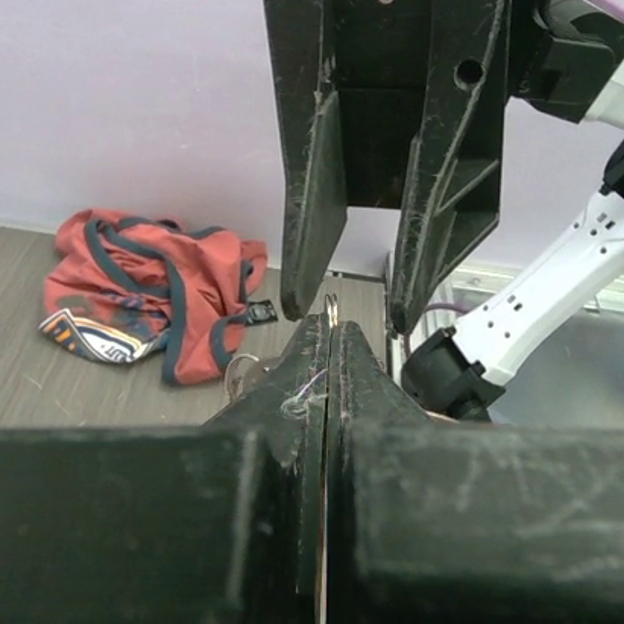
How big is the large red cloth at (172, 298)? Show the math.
Actual size: about 23.2 cm
Opposite edges: (57, 264), (245, 320)
Apparent size = sqrt((245 - 57)^2 + (320 - 264)^2) = 196 px
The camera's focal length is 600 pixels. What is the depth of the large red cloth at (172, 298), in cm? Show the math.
Distance from the camera = focal length * actual size / apparent size = 600 * 23.2 / 196 = 71.0 cm
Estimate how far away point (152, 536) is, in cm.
3.2
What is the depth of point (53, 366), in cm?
65.1
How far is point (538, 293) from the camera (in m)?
0.523
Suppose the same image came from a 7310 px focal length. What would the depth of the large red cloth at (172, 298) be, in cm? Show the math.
Distance from the camera = focal length * actual size / apparent size = 7310 * 23.2 / 196 = 865.3 cm
